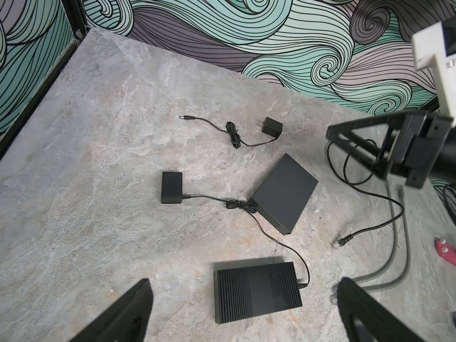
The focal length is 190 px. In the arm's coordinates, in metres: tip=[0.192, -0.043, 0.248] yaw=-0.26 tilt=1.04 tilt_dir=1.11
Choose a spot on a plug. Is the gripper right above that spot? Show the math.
Plug: pixel (186, 117)
Going straight down, the gripper lands at: (192, 296)
Offset right in the image ≈ -0.056 m
Offset up in the image ≈ 0.338 m
Image right, in the arm's axes = (cos(yaw), sin(yaw)) = (cos(-0.26), sin(-0.26)) = (0.966, -0.257)
Image up, in the arm's axes = (-sin(yaw), cos(yaw)) = (0.257, 0.966)
Move = offset right · image right + offset up · image up = -0.056 · (0.966, -0.257) + 0.338 · (0.257, 0.966) = (0.033, 0.341) m
Target = tip + move = (0.192, -0.043) + (0.033, 0.341) = (0.225, 0.298) m
Length of the move = √(0.033² + 0.341²) = 0.343 m
Lined up (within 0.02 m)? 0.343 ≥ 0.02, so no
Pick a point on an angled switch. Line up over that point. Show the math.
Angled switch: pixel (285, 194)
Going straight down, the gripper lands at: (192, 296)
Offset right in the image ≈ 0.171 m
Offset up in the image ≈ 0.174 m
Image right, in the arm's axes = (cos(yaw), sin(yaw)) = (cos(-0.26), sin(-0.26)) = (0.966, -0.257)
Image up, in the arm's axes = (-sin(yaw), cos(yaw)) = (0.257, 0.966)
Move = offset right · image right + offset up · image up = 0.171 · (0.966, -0.257) + 0.174 · (0.257, 0.966) = (0.210, 0.124) m
Target = tip + move = (0.192, -0.043) + (0.210, 0.124) = (0.402, 0.081) m
Length of the move = √(0.210² + 0.124²) = 0.244 m
Already lined up (within 0.02 m)? 0.244 ≥ 0.02, so no
